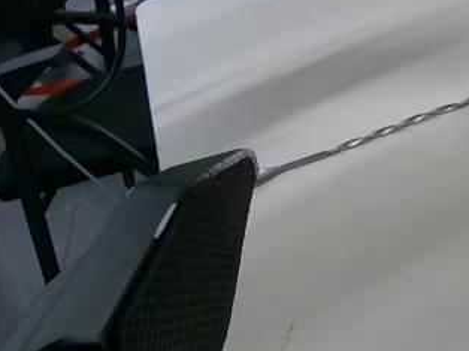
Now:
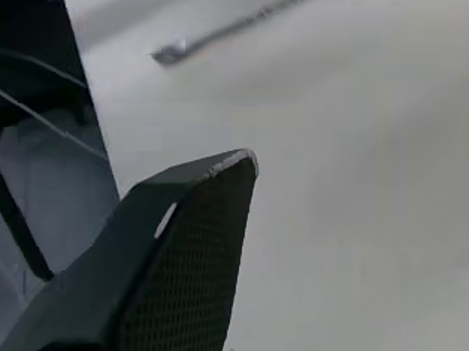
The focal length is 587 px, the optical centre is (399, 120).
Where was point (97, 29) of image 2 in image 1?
[178, 134]
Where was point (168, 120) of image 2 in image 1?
hidden
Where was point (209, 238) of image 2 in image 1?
on the gripper
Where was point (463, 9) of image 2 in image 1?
out of view
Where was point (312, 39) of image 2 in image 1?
[386, 181]
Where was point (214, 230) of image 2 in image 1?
on the gripper
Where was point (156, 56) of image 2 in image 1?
hidden
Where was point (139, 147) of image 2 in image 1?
hidden
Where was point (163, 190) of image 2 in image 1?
on the gripper
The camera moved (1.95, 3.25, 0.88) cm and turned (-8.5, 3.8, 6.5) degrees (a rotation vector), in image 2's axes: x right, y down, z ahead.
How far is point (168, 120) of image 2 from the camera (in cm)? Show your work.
Same point in image 1: hidden, so can't triangulate
Depth ≈ 31.0 cm
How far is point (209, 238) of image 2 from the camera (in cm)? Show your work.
Same point in image 1: it moves with the camera, so can't triangulate
Depth ≈ 7.9 cm
